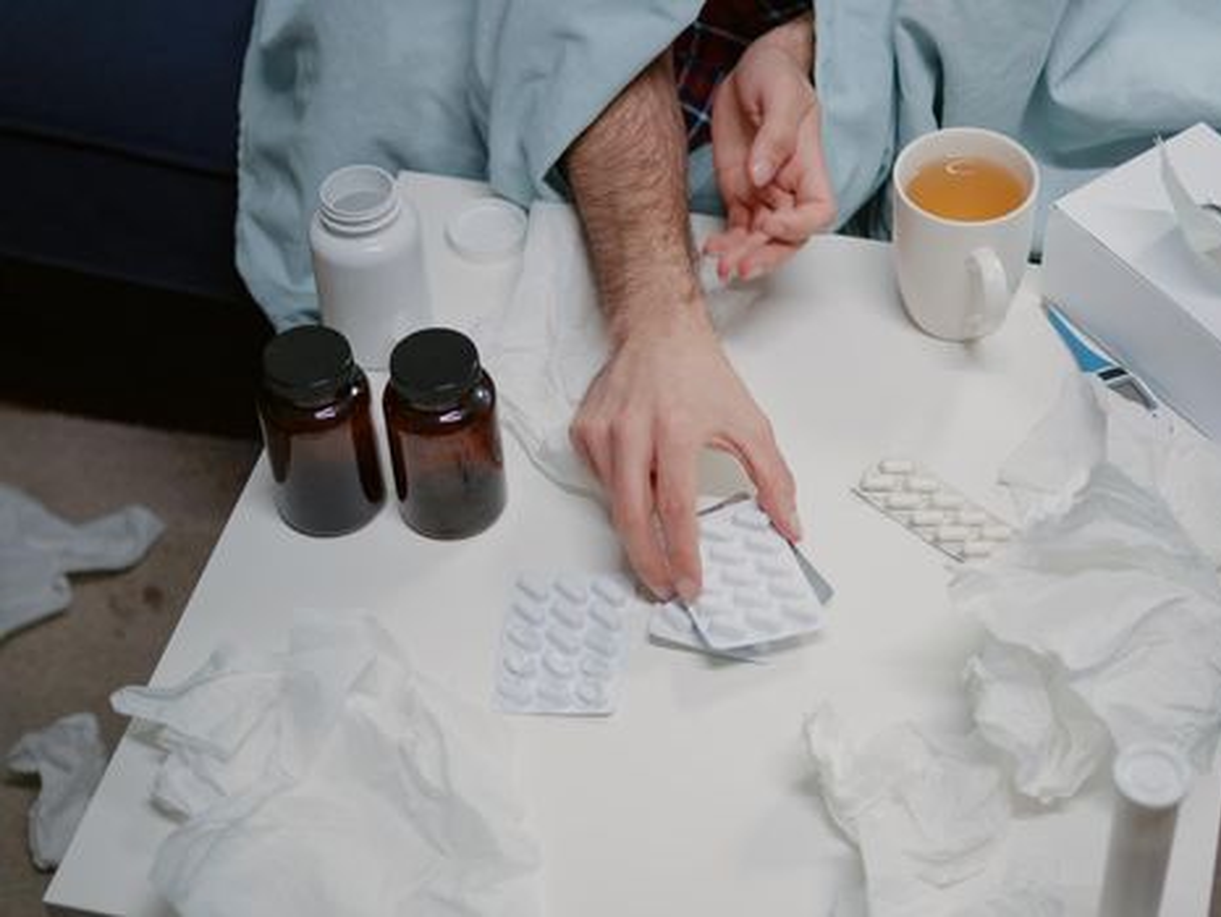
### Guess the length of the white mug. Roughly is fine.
0.1 metres.

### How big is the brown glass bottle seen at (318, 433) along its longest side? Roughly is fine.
0.1 metres.

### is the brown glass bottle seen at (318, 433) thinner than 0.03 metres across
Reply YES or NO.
NO.

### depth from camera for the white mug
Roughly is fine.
1.6 metres.

